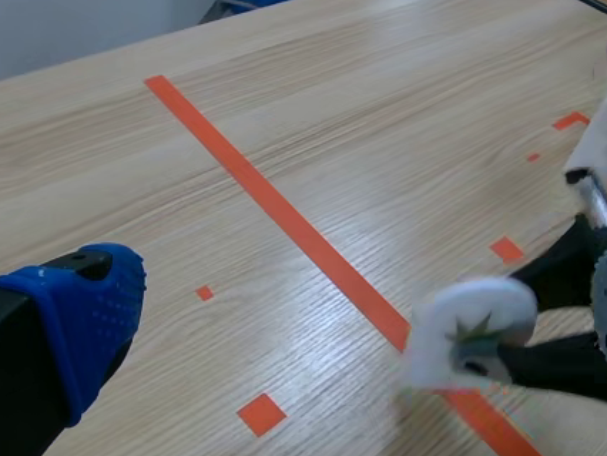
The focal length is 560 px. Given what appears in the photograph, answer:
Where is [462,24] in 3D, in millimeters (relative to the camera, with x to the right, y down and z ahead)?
(180, -230, 632)

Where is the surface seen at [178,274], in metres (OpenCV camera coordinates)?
(-0.082, 0.031, 0.372)

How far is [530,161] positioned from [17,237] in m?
0.405

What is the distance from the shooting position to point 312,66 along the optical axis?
551 millimetres

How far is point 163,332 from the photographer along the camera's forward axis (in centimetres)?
34.2

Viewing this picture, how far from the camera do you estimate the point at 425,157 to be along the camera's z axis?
470mm

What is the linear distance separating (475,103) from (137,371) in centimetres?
38.7

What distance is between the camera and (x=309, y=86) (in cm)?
52.8

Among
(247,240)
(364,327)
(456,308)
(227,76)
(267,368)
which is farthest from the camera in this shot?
(227,76)

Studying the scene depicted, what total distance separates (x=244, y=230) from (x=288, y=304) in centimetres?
7.0

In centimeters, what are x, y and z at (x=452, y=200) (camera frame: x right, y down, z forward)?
(11.7, -2.2, 43.7)

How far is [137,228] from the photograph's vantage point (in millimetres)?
396

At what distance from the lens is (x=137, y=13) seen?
1.461 metres

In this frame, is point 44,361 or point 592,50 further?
point 592,50

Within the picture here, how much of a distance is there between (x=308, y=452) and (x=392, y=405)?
0.056 m

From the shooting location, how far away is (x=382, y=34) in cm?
60.2

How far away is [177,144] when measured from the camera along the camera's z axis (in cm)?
46.0

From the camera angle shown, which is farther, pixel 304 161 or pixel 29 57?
pixel 29 57

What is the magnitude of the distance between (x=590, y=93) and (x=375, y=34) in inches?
9.01

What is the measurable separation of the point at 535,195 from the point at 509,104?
0.125 meters

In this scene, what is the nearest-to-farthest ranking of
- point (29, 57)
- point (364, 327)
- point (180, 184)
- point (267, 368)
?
point (267, 368) < point (364, 327) < point (180, 184) < point (29, 57)

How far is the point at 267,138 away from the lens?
0.472m
